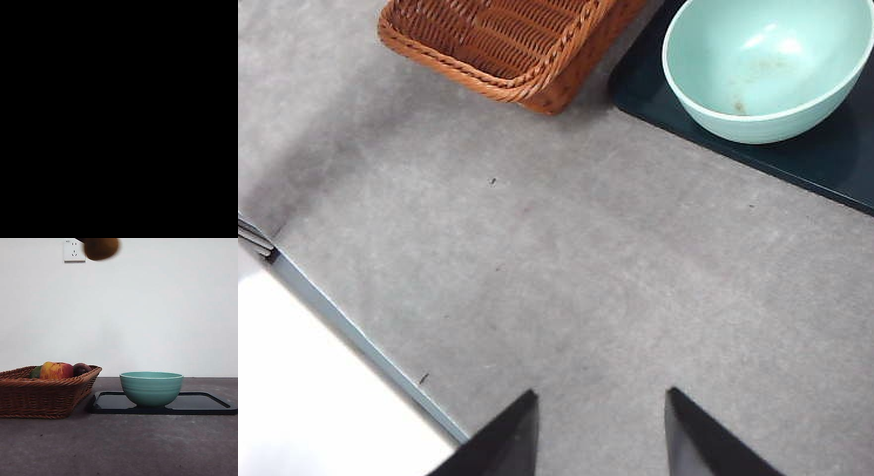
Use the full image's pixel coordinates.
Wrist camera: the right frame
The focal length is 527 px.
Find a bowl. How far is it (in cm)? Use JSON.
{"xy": [766, 65], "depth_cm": 36.8}
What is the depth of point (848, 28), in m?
0.318
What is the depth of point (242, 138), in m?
0.542
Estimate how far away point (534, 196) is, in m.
0.398
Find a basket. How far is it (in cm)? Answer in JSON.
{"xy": [508, 41], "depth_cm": 45.6}
